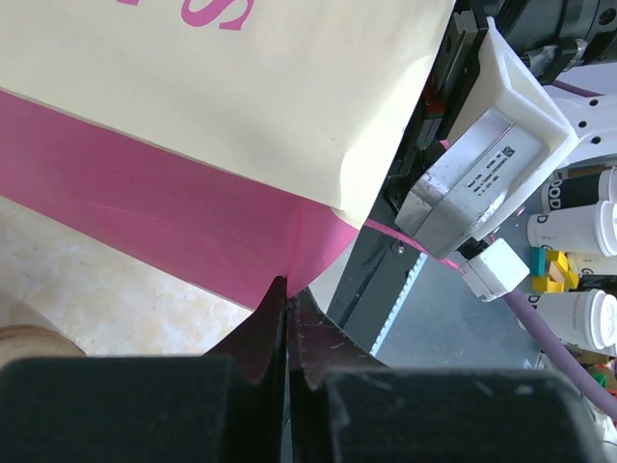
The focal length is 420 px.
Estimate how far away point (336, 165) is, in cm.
10.7
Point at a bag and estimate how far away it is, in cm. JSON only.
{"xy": [186, 124], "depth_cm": 11.4}
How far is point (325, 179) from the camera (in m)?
0.108
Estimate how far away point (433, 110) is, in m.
0.169
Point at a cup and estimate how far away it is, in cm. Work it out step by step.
Location: (583, 229)
Endpoints: (577, 207), (577, 252)
Span in the image = 252 - 207 = 45 px
Physical span ≈ 7.3 cm
Distance = focal length * physical span / span in the image = 420 * 7.3 / 45 = 68.1 cm
